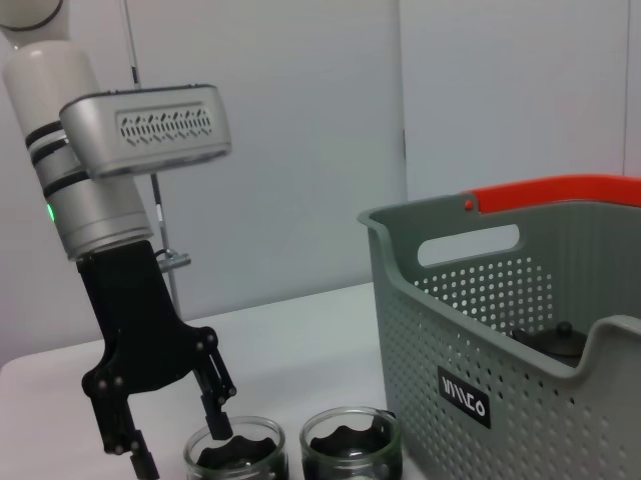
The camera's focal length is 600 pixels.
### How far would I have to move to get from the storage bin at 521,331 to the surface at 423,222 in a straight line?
Around 153 mm.

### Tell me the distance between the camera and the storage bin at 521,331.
Around 595 mm.

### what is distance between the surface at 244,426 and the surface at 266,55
Around 522 mm.

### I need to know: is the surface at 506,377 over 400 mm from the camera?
No.

